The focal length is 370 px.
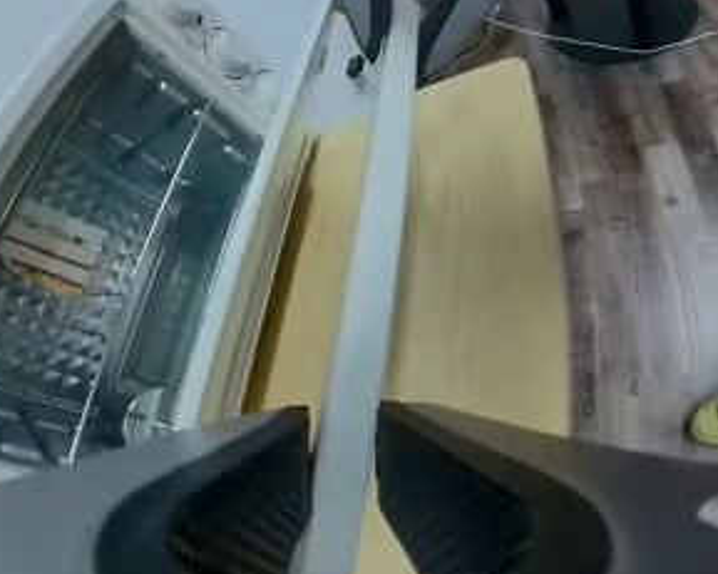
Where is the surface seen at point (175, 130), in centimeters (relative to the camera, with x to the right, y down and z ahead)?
(-18.9, -15.8, 33.6)

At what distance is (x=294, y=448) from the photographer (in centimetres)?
10.6

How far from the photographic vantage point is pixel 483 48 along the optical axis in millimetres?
1361

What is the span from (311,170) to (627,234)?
2.765ft

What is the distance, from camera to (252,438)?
0.308 feet

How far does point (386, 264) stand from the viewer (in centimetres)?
13.0

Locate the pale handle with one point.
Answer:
(371, 219)

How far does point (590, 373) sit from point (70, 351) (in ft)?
3.153

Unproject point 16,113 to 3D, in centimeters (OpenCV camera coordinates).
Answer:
(-20.3, -9.6, 15.5)

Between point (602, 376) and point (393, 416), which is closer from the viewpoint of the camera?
point (393, 416)

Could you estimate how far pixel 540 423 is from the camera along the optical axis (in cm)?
19.9

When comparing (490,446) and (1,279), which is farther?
(1,279)

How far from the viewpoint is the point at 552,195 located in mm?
242

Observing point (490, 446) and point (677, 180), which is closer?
point (490, 446)

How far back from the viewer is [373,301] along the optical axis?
128 mm

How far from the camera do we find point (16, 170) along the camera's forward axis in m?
0.176

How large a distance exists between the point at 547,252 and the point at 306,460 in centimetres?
19.5

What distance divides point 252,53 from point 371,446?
34.7 centimetres
